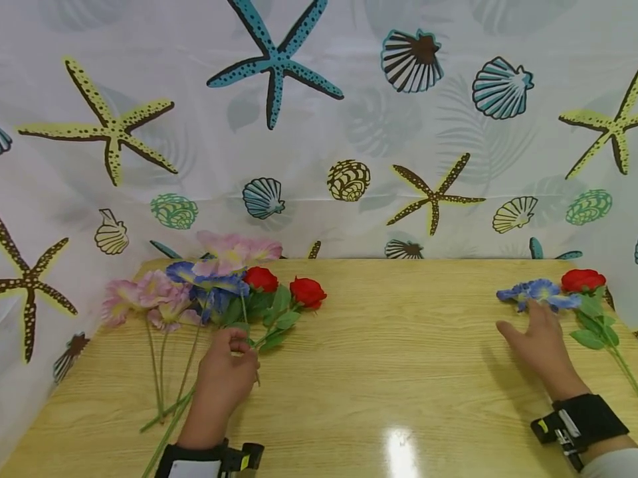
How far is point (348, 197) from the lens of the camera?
654mm

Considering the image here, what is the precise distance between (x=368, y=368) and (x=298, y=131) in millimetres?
457

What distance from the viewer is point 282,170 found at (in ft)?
2.038

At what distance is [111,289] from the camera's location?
658 mm

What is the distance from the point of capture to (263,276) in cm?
67.1

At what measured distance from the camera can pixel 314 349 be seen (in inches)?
23.26

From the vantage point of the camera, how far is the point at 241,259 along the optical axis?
459 mm

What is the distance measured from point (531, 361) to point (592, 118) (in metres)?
0.457

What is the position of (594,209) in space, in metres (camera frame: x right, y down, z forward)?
(0.576, -0.069, 0.643)

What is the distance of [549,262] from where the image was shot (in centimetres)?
74.6

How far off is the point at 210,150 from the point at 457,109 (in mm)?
428

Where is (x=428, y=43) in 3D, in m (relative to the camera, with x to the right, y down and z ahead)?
(0.156, -0.309, 0.461)

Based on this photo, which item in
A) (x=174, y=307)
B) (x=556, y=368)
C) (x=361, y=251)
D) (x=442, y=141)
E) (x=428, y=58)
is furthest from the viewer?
(x=361, y=251)

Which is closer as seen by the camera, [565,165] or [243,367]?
[243,367]

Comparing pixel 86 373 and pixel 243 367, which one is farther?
pixel 86 373

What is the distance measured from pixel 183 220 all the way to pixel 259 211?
0.152 metres

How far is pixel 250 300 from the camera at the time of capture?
0.666 metres

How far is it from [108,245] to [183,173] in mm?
210

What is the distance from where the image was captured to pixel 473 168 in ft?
1.937

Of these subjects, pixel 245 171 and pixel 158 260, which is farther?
pixel 158 260

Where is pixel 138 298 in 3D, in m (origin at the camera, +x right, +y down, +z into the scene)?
(-0.324, 0.120, 0.642)

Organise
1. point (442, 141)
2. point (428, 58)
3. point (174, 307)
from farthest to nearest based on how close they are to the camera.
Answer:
point (174, 307) > point (442, 141) > point (428, 58)

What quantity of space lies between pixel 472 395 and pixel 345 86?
57.1cm
